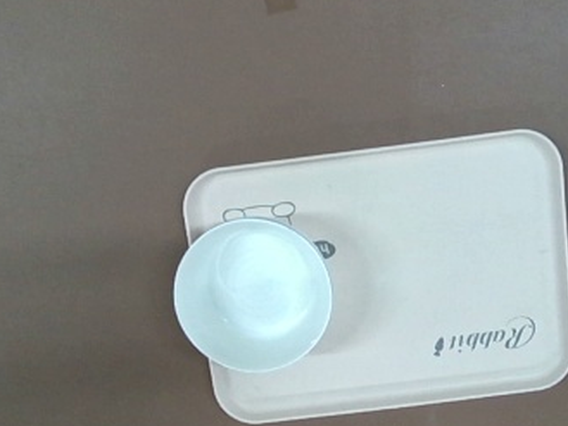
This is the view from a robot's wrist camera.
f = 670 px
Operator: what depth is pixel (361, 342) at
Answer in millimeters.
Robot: About 557 mm from the camera.
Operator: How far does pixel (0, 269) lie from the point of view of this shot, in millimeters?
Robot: Depth: 573 mm.
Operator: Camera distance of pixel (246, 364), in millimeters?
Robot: Looks like 515 mm.
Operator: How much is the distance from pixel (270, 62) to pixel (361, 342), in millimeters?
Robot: roughly 240 mm
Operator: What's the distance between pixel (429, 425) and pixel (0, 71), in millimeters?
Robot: That's roughly 458 mm.
